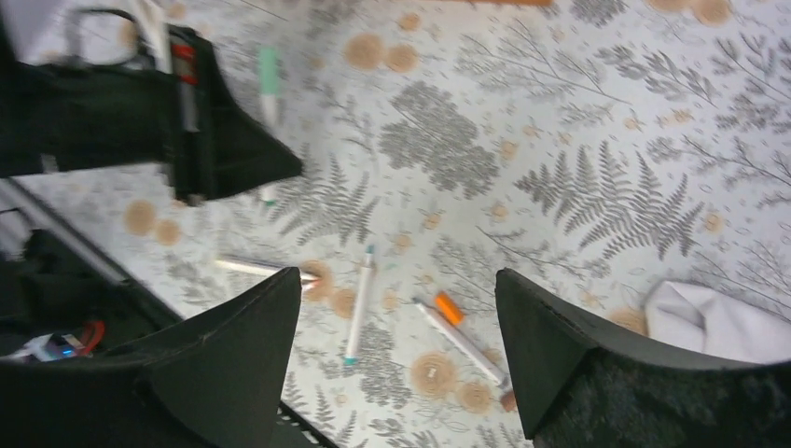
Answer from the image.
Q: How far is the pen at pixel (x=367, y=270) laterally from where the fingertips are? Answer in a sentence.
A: The left-right offset of the pen at pixel (x=367, y=270) with respect to the end effector is 3.0 cm to the left.
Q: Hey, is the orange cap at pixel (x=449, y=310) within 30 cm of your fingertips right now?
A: yes
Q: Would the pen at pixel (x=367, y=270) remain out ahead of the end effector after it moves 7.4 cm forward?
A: yes
